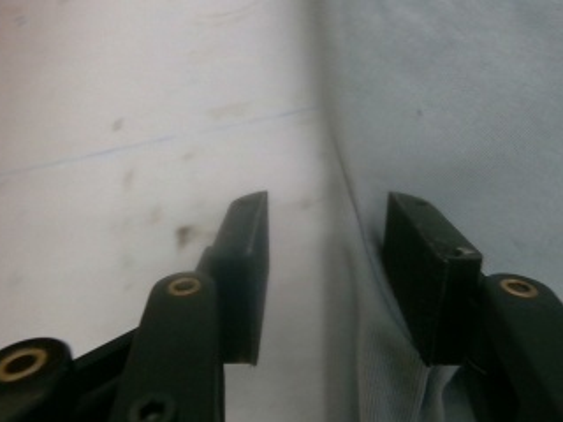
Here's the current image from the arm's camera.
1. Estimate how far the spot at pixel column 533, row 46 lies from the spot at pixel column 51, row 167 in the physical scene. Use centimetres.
around 18.5cm
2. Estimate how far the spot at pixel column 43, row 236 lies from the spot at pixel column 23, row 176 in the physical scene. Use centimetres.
around 3.0cm
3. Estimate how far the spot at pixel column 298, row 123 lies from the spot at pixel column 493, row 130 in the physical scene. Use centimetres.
around 6.3cm
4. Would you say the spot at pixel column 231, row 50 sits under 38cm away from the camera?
yes
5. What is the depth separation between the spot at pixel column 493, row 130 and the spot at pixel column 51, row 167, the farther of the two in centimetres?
around 3.8cm
